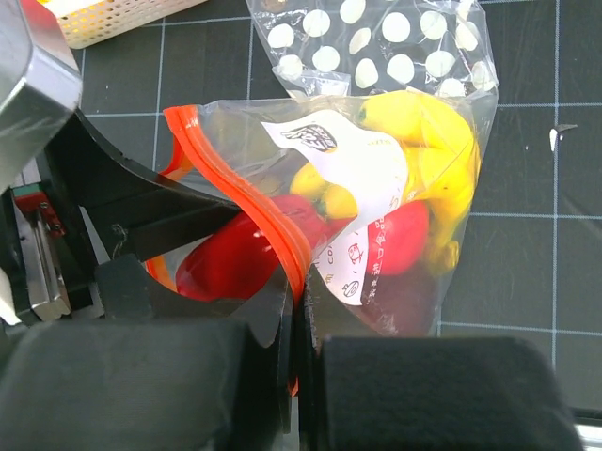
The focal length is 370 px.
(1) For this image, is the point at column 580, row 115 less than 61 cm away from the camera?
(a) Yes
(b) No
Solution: (a) Yes
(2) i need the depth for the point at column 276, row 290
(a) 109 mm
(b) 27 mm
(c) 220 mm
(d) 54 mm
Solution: (a) 109 mm
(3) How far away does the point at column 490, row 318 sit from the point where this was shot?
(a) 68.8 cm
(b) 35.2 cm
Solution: (b) 35.2 cm
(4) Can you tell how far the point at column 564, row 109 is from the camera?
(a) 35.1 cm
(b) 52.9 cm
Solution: (a) 35.1 cm
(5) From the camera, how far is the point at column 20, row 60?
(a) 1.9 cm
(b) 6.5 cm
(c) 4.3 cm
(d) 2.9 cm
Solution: (b) 6.5 cm
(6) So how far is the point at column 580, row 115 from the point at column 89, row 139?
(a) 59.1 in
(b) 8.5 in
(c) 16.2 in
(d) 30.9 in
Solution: (c) 16.2 in
